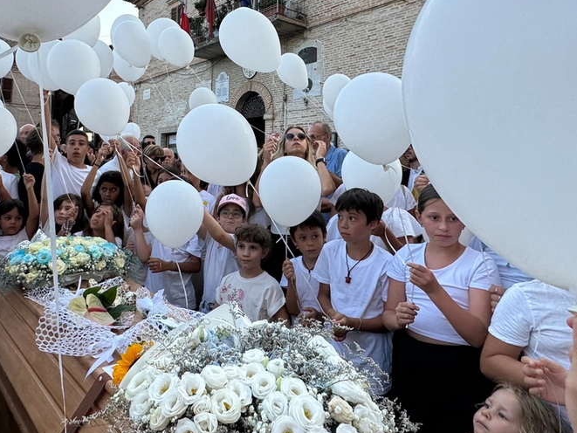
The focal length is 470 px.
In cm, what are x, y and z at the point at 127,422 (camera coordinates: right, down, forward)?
(-49, 62, 140)

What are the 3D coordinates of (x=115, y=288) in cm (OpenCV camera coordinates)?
(-96, 40, 253)

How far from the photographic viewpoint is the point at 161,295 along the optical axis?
2.61m

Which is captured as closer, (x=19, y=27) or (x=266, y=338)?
(x=19, y=27)

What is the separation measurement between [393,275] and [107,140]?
10.1 feet

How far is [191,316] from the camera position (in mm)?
2319

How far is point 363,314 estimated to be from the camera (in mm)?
2874

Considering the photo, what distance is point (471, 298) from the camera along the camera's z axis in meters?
2.49

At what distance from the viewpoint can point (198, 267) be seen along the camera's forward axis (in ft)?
12.4

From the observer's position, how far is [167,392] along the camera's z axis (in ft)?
4.35

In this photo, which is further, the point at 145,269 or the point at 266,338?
the point at 145,269

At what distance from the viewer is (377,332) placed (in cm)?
286

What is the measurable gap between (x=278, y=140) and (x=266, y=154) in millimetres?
260

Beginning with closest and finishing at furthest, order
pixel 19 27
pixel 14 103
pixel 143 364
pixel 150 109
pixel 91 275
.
pixel 19 27 < pixel 143 364 < pixel 91 275 < pixel 150 109 < pixel 14 103

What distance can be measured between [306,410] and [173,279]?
2708 mm

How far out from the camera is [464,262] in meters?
2.59

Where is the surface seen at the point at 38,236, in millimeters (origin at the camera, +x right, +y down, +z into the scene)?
(-1778, 142, 3143)

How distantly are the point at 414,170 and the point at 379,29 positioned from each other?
20.6 feet

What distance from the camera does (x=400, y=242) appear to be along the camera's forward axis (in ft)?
12.6

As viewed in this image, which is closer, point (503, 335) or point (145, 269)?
point (503, 335)

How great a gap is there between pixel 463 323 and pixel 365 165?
1.64 meters

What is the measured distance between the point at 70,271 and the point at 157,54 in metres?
3.13

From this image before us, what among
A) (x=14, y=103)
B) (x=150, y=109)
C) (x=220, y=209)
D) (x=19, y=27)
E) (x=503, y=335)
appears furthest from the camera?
(x=14, y=103)
